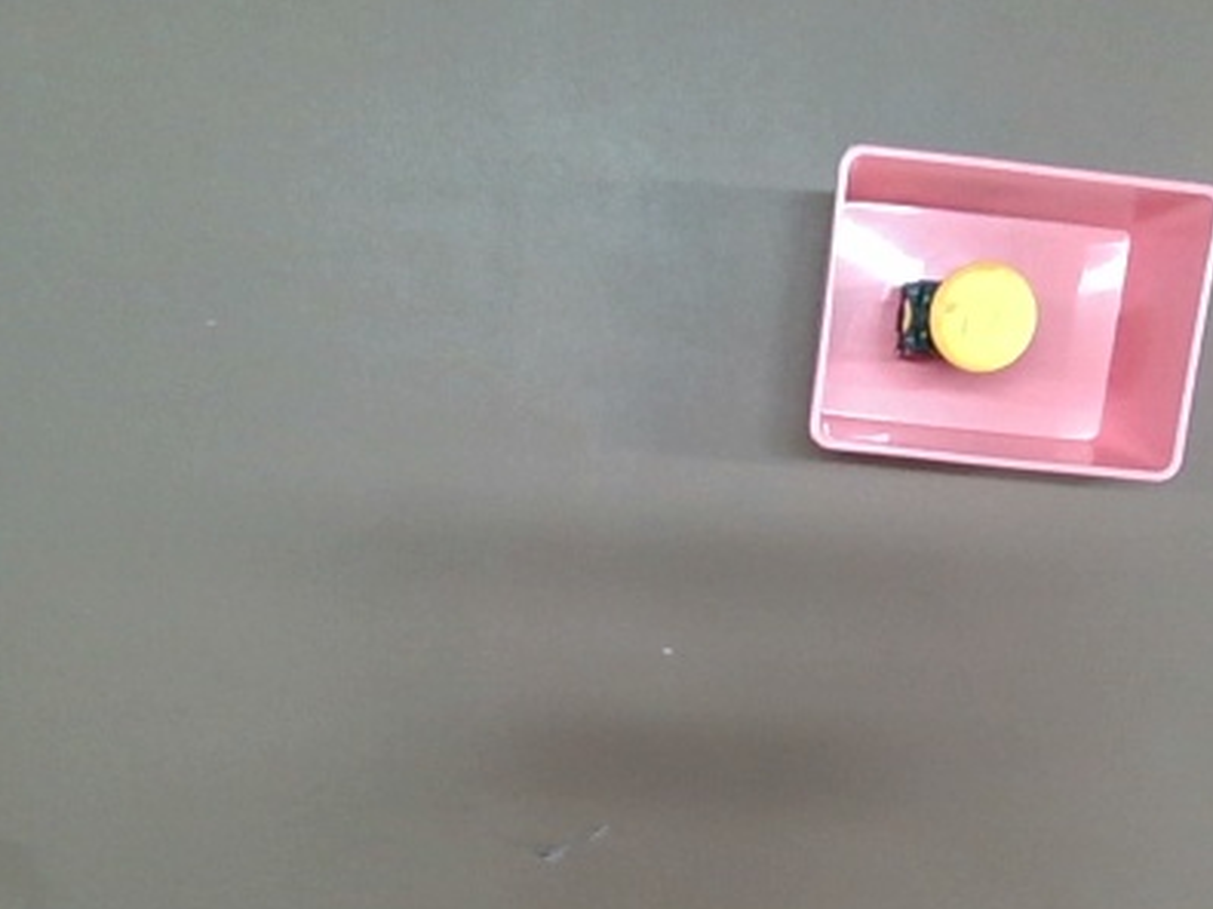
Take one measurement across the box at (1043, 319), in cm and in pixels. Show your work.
Actual size ≈ 15.2 cm
Edges: (820, 296), (1199, 336)
Apparent size = sqrt((1199 - 820)^2 + (336 - 296)^2) = 381 px
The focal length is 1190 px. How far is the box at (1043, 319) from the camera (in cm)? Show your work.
Distance from the camera = focal length * actual size / apparent size = 1190 * 15.2 / 381 = 47.5 cm
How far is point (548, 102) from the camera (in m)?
0.482
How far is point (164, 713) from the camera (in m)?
0.533
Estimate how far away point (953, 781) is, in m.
0.557
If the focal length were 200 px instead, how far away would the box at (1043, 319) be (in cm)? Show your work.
Distance from the camera = focal length * actual size / apparent size = 200 * 15.2 / 381 = 8.0 cm
